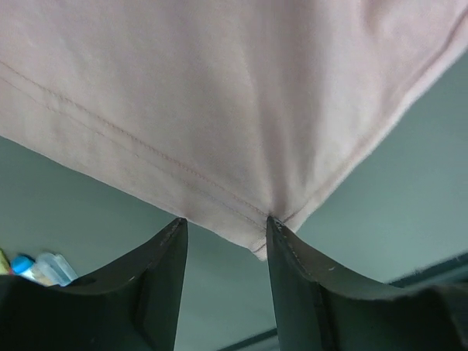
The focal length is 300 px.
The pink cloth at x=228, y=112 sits 12 cm from the camera.
